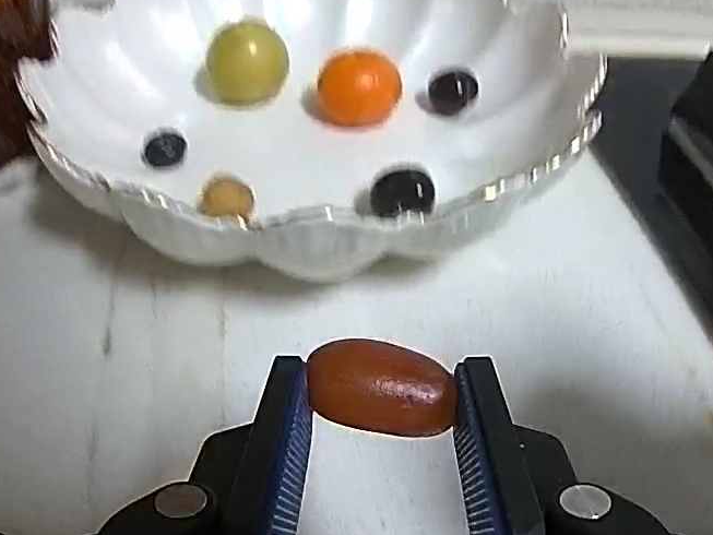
I want the one farther from the camera, the white scalloped bowl at 118,81 or the dark wrinkled berry at 403,189. Reply in plain English. Answer: The white scalloped bowl, it's more distant.
open gripper how much for the green fruit at 246,56? Report lengths in cm. Reply in plain English. Answer: I'd put it at 4.6 cm.
Along the viewing direction, how far away is the green fruit at 246,56? Report lengths in cm. Reply in plain English. Answer: Close to 35.6 cm.
